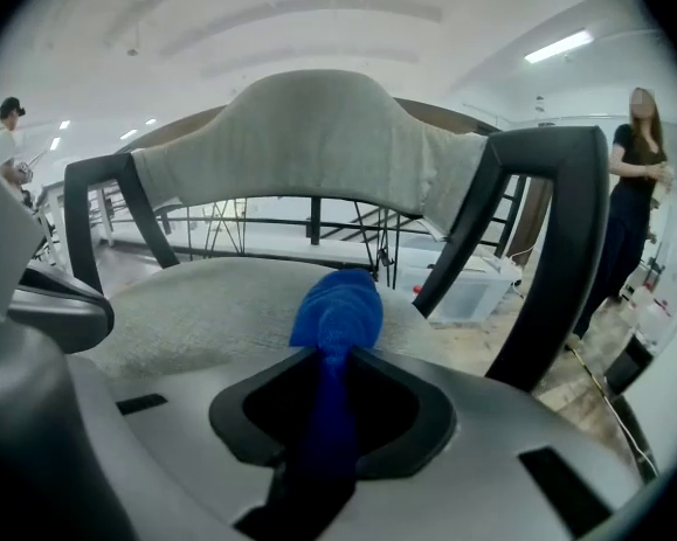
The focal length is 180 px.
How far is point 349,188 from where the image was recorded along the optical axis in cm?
28.7

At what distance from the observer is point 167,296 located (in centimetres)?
16.1

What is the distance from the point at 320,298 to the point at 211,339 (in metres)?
0.101

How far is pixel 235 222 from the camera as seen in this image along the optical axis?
1.140m

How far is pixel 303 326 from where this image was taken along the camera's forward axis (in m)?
0.124

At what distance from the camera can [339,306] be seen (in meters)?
0.120

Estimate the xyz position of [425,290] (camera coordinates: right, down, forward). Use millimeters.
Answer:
(117, 27, 227)

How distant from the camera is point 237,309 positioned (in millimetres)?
162

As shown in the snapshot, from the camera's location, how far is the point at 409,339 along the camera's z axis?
14.9 cm

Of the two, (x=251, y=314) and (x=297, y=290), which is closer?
(x=251, y=314)

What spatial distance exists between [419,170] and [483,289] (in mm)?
773

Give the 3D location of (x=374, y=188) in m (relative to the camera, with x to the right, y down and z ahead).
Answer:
(0.058, -0.130, 0.263)

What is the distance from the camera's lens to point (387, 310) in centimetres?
18.3

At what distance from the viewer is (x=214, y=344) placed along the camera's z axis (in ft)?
0.398

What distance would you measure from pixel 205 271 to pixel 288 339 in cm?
18.1

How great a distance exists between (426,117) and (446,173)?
235mm

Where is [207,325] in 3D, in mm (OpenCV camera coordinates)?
(-119, 52, 137)

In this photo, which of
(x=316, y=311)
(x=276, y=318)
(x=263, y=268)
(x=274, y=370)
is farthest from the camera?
(x=263, y=268)

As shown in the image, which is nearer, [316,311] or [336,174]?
[316,311]

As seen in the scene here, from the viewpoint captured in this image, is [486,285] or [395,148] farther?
[486,285]

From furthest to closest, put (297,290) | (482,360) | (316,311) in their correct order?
(482,360)
(297,290)
(316,311)

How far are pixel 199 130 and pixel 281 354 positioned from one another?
15.41 inches

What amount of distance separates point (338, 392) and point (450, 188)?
8.34 inches
